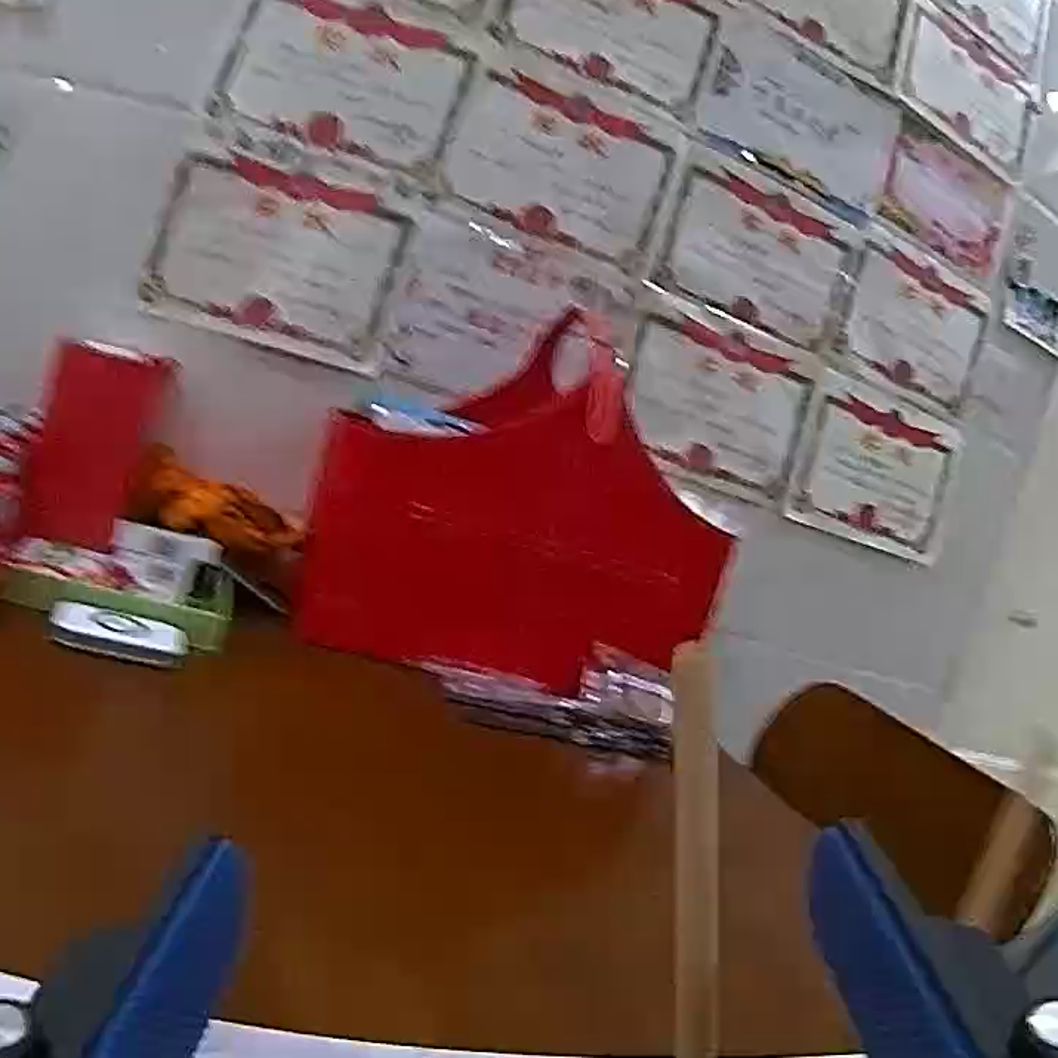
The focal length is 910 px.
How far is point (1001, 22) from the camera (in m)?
1.045
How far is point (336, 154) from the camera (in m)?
0.871
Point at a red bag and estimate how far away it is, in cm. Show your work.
Location: (512, 545)
Opposite edges: (296, 629), (658, 470)
Span in the image = sqrt((658 - 296)**2 + (629 - 470)**2) = 395 px
Actual span ~ 36.7 cm
Distance = focal length * actual span / span in the image = 910 * 36.7 / 395 = 84.5 cm
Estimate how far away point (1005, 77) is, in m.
1.072
